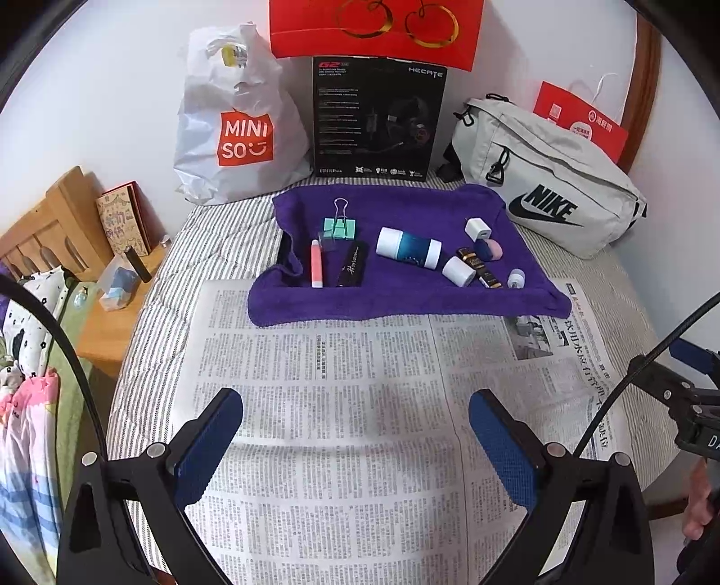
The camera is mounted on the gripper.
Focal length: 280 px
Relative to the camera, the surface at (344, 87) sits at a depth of 32.4 cm.
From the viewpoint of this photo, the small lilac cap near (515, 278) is 31.1 cm away.
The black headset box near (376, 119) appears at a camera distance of 37.5 cm.
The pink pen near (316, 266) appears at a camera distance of 31.3 cm.
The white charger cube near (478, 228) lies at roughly 35.7 cm from the camera.
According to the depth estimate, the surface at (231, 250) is 35.6 cm from the camera.
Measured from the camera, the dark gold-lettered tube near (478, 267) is 33.1 cm away.
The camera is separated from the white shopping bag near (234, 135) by 31.2 cm.
